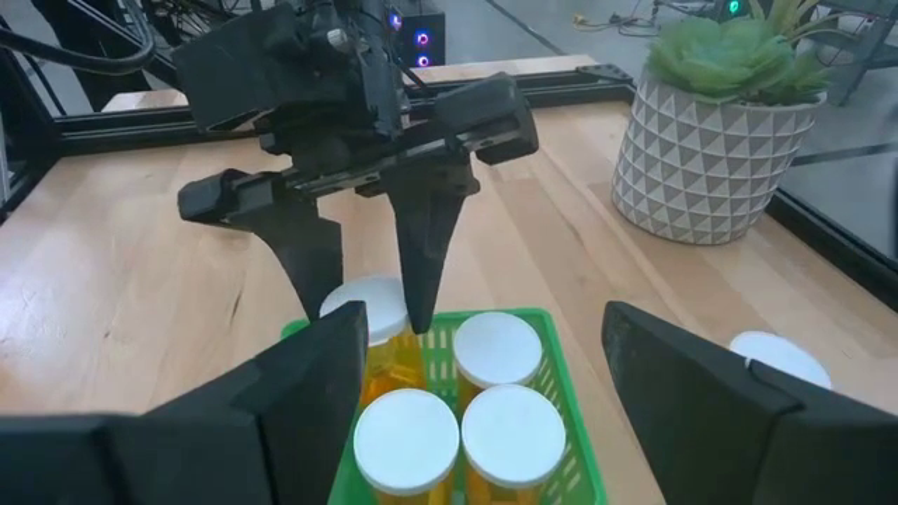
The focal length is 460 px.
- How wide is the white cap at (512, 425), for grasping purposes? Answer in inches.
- Probably around 1.7in.
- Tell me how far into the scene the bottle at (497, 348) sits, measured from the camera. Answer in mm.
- About 230mm.
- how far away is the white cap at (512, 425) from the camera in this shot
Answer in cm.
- Somewhere near 19.6cm.
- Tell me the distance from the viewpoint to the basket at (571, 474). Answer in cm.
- The depth is 19.8cm.
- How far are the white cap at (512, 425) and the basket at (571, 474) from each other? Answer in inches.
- I get 1.4in.
